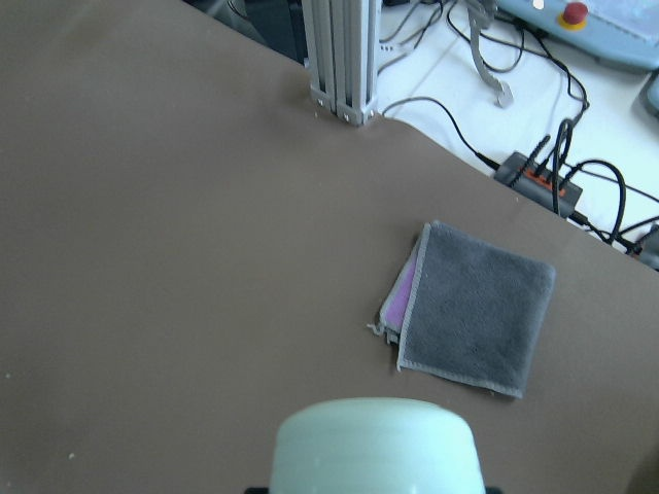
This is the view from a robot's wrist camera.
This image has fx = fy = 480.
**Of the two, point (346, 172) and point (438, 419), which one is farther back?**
point (346, 172)

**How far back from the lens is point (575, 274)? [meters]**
0.433

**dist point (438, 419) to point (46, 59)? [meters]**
0.636

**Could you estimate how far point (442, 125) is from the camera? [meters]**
0.625

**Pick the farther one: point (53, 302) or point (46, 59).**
point (46, 59)

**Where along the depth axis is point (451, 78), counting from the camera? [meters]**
0.655

